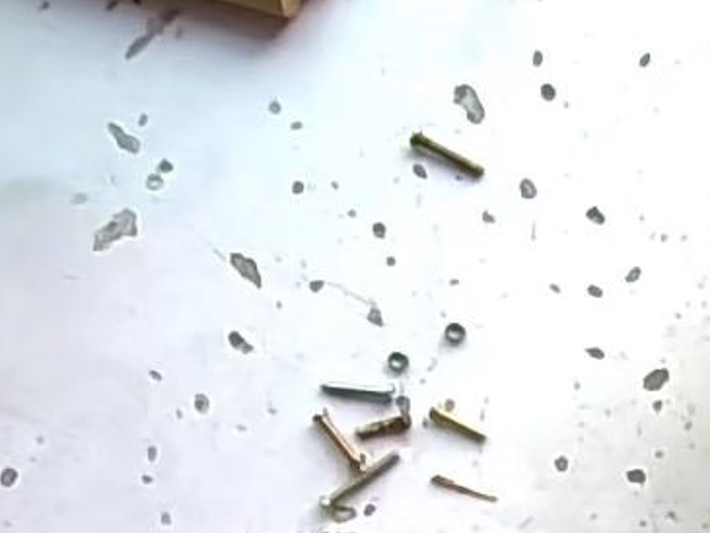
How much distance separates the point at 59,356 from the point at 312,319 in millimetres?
95

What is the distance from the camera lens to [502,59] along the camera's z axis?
37.0cm

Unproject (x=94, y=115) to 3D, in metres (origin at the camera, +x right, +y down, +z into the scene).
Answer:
(-0.092, -0.053, 0.401)

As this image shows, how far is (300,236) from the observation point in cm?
38.3

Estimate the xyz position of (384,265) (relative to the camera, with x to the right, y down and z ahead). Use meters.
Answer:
(0.010, 0.000, 0.375)

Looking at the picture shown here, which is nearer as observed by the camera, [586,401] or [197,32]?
[586,401]

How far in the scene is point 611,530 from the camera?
35.3 centimetres

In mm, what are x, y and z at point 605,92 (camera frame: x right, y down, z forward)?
(83, -57, 361)

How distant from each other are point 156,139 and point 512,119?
4.97 inches

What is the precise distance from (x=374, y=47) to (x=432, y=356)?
0.352ft

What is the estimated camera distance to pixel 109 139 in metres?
0.40

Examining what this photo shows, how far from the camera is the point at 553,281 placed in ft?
1.19

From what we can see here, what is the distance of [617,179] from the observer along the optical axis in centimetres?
35.9

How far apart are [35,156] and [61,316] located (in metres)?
0.06

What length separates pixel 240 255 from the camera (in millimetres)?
387

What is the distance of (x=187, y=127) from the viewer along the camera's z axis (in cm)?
39.5

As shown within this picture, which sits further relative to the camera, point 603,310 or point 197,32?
point 197,32

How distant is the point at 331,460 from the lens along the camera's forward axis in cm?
37.4

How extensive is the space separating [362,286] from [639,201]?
9.8 centimetres

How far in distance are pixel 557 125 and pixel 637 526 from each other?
137 millimetres
